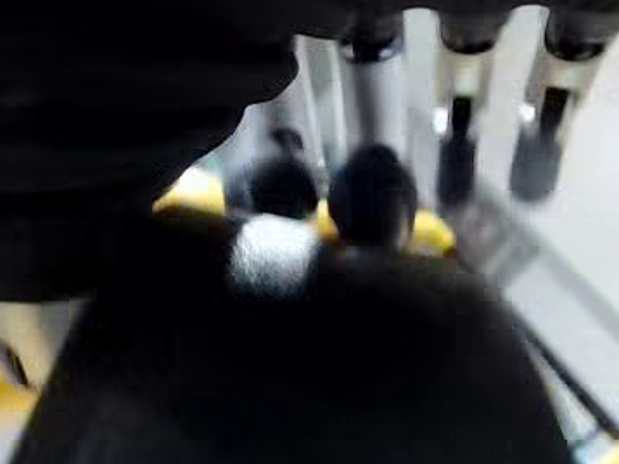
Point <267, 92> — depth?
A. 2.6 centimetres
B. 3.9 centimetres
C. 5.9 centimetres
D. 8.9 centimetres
D.
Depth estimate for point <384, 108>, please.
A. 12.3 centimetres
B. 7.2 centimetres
A.
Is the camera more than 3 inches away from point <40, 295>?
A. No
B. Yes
B.
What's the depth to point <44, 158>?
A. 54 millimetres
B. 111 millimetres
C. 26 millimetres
B.
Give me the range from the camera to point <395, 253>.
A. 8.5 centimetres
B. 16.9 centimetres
A.
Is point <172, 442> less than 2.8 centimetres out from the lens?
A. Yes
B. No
B.
